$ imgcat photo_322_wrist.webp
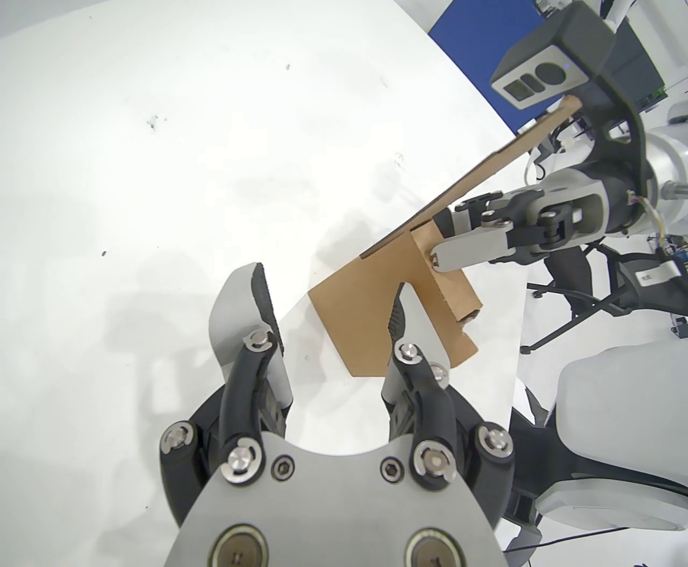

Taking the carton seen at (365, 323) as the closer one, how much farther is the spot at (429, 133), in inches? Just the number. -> 8.1
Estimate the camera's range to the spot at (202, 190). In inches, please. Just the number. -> 7.7
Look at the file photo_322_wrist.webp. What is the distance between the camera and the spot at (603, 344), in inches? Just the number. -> 89.8
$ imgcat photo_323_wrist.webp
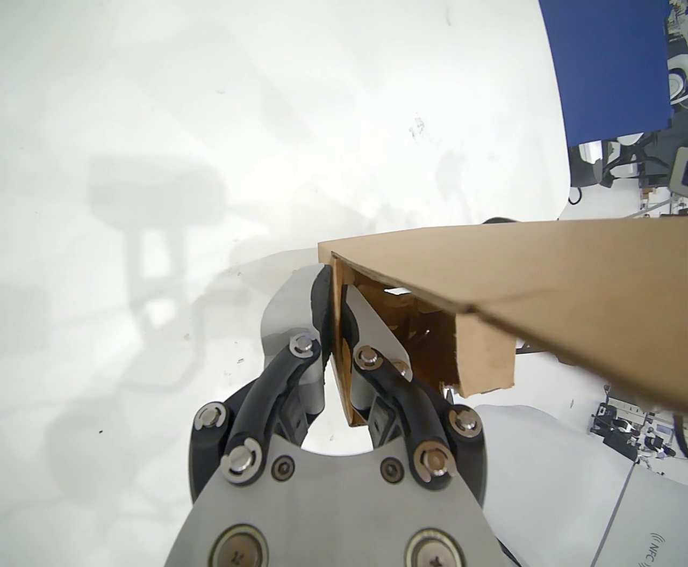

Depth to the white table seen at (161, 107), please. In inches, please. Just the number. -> 5.6
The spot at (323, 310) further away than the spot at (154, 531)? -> No
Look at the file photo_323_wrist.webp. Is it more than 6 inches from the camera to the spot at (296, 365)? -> No
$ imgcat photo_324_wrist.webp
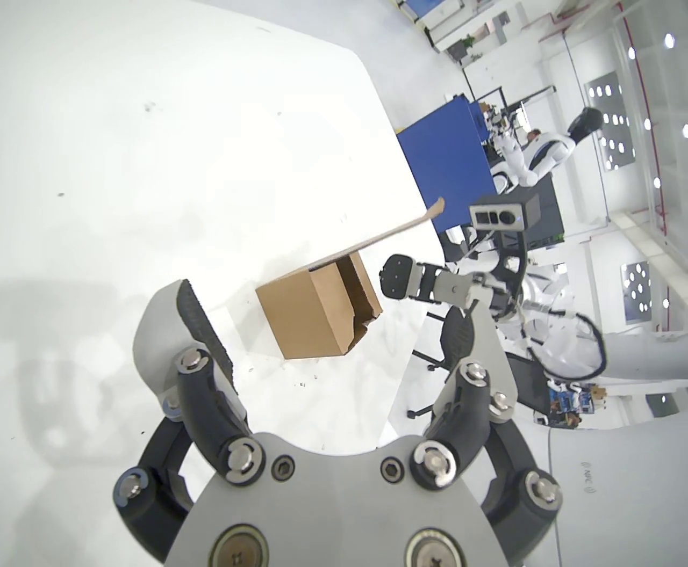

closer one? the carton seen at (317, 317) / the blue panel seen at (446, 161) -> carton
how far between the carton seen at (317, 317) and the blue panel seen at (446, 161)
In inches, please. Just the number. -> 58.6
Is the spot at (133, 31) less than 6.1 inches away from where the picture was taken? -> No
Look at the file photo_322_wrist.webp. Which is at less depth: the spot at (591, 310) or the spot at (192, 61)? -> spot at (192, 61)
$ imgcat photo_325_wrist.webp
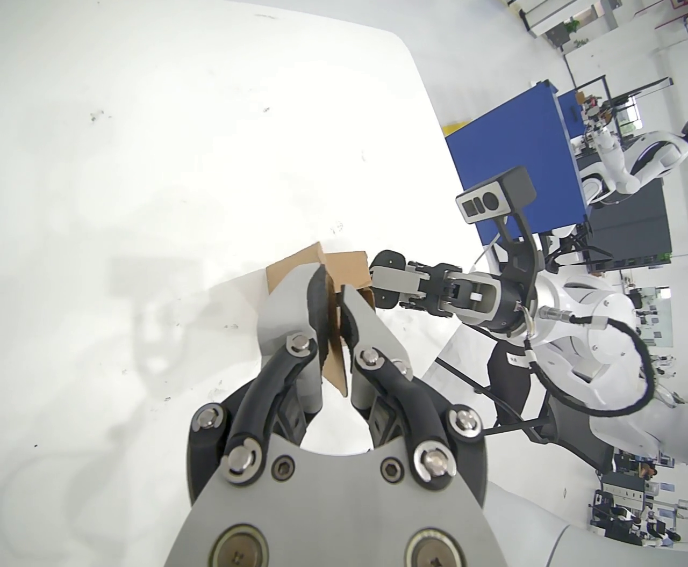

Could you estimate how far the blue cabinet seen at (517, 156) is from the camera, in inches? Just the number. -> 45.1
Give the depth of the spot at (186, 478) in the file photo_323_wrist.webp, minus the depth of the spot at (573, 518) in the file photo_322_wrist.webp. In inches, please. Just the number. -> -10.9
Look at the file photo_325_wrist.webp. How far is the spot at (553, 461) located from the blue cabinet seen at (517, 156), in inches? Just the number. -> 149.7
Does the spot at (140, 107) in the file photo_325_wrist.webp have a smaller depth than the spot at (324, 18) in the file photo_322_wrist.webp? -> Yes
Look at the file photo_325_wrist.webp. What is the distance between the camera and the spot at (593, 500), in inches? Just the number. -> 166.7
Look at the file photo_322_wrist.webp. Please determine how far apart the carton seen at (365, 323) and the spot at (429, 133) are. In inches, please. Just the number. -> 14.0
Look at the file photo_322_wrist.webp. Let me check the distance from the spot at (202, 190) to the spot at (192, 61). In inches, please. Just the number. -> 5.6
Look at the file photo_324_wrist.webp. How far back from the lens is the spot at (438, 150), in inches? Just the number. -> 53.9
